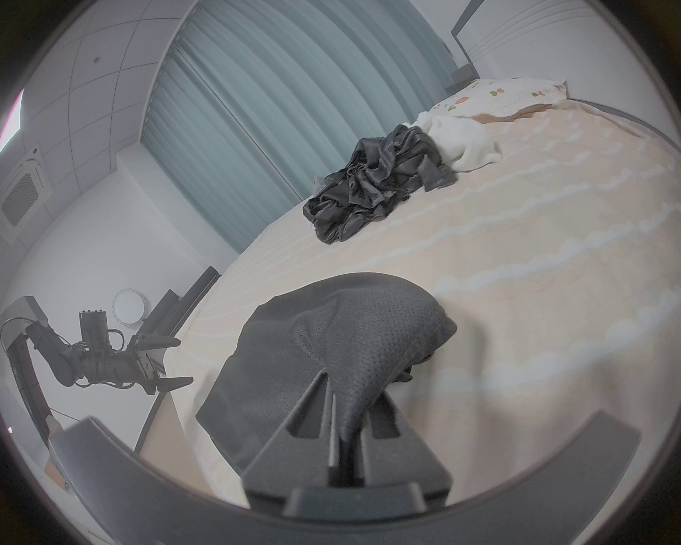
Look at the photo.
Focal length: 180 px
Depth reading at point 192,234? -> About 84.4 inches
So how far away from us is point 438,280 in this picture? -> About 6.1 inches
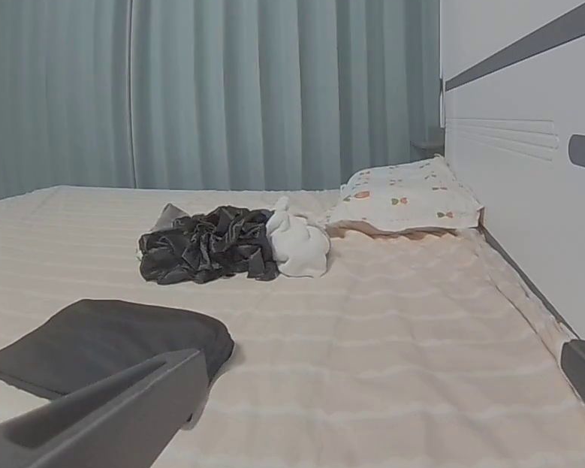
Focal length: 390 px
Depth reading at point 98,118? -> About 84.8 inches
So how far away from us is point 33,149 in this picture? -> About 91.5 inches
